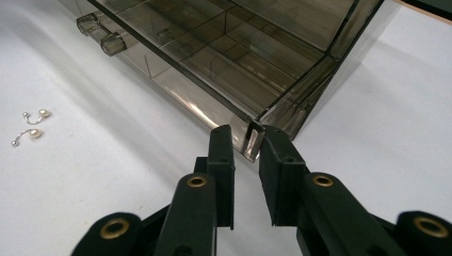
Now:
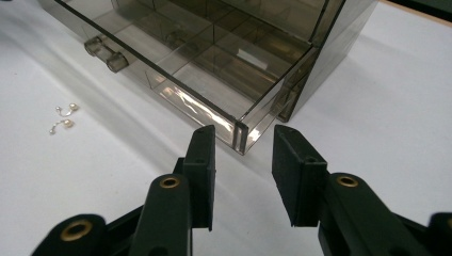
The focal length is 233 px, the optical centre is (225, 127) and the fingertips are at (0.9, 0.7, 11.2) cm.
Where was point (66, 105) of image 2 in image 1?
[35, 110]
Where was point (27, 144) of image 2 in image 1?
out of view
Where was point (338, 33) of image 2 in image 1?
[361, 42]
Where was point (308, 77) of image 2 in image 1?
[323, 92]
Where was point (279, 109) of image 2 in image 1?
[284, 125]
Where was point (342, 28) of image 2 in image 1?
[366, 36]
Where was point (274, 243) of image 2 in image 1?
out of view
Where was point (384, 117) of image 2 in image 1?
[401, 137]
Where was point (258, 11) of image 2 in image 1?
[264, 8]
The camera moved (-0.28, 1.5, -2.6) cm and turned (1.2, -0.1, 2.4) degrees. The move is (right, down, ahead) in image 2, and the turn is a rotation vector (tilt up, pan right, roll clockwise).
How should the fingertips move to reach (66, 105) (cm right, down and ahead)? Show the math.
Match in image 1: (35, 110)
Lens distortion: small
Corrected for the turn = (35, 110) rotated by (-1.2, 0.1, -2.4) degrees = (35, 123)
Disparity in x = 35 − 66 = -31 px
Pixels from centre = 35 − 225 = -190 px
Depth = (focal length × move right − pixels from centre × move ahead) ÷ disparity = (233 × (-0.28) − (-190) × (-2.6)) ÷ (-31) = (-65.24 − 494) ÷ (-31) = -559.24 ÷ (-31) = 18.0 cm
Right of the camera ≈ -12.5 cm
Down from the camera ≈ -1.8 cm
From the fingertips = (right, down, depth) − fingertips = (-12.5, -1.8, 18.0) − (0.9, 0.7, 11.2) = (-13.4, -2.5, 6.8) cm
If I closed now, would that point be between the fingertips? no
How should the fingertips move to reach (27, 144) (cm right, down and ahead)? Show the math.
Match in image 1: out of view, so can't triangulate
Depth ≈ 16.6 cm
Right of the camera ≈ -14.3 cm
Down from the camera ≈ 1.2 cm
From the fingertips = (right, down, depth) − fingertips = (-14.3, 1.2, 16.6) − (0.9, 0.7, 11.2) = (-15.2, 0.5, 5.4) cm
If I closed now, would that point be between the fingertips? no
